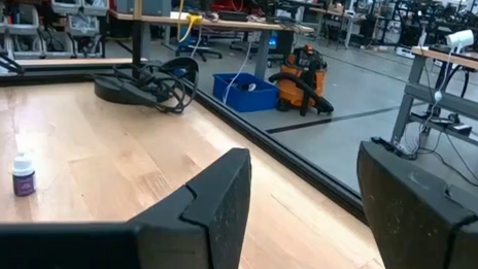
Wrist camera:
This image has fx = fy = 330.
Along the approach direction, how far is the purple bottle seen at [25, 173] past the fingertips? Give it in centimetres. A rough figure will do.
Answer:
19 cm
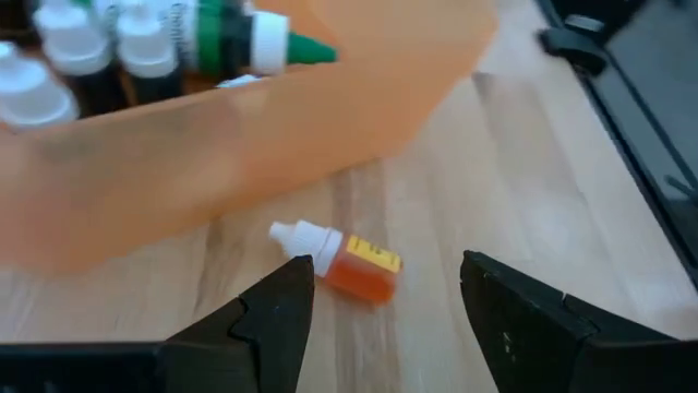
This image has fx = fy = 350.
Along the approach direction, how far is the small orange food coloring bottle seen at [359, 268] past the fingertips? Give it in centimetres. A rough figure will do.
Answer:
1 cm
